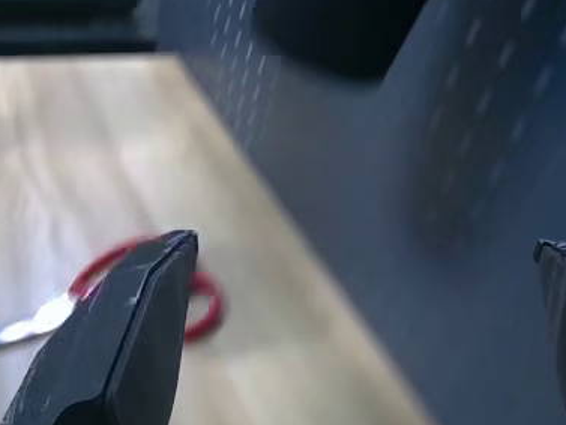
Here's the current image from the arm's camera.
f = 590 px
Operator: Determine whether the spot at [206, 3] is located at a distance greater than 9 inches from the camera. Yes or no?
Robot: yes
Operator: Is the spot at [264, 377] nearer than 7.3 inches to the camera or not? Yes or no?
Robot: no
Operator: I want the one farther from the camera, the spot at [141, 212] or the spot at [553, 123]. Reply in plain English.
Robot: The farther one is the spot at [141, 212].
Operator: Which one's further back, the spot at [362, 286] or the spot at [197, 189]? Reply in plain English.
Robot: The spot at [197, 189].
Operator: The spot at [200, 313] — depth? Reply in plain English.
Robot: Looks like 15.4 inches.
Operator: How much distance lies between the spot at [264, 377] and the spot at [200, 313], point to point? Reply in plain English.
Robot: They're about 2.5 inches apart.
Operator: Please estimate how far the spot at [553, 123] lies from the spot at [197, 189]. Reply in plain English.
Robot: 11.8 inches or so.
